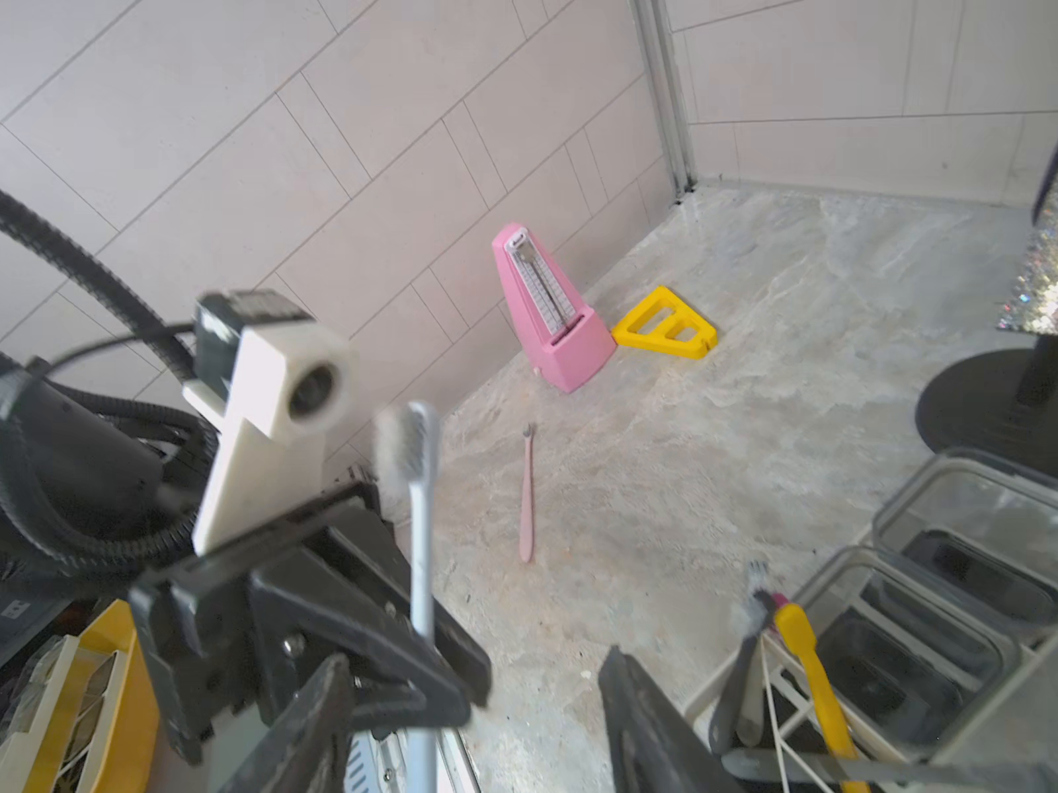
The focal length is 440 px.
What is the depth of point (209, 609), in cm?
15.1
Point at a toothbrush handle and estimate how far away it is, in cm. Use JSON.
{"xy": [526, 510], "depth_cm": 53.7}
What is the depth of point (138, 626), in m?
0.152
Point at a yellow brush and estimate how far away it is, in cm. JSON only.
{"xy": [795, 629], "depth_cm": 19.5}
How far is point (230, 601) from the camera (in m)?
0.156
